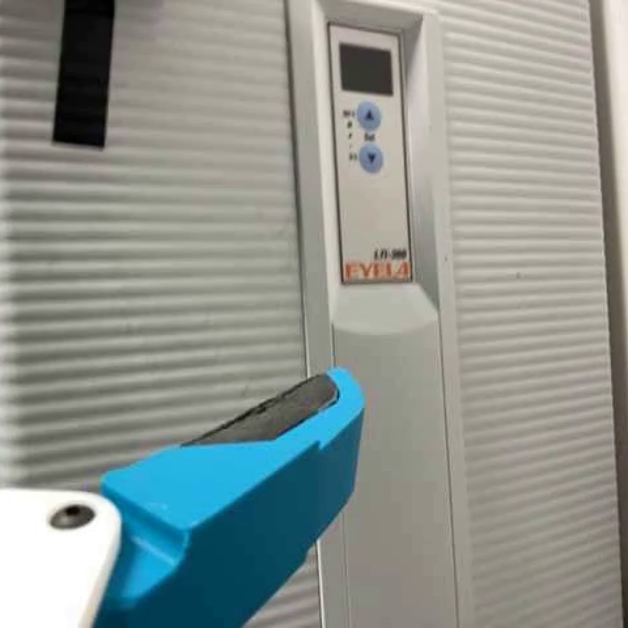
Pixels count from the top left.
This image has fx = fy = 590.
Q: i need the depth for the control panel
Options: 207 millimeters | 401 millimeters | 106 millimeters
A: 207 millimeters
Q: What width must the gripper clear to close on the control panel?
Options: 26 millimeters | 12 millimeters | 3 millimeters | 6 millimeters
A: 26 millimeters
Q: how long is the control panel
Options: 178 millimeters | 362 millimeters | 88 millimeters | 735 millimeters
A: 88 millimeters
